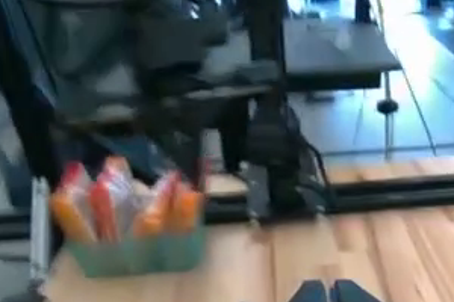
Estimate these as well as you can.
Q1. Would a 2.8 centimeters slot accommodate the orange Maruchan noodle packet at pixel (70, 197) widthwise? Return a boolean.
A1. false

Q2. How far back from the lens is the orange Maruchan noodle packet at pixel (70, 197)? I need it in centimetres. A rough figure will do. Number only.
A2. 65

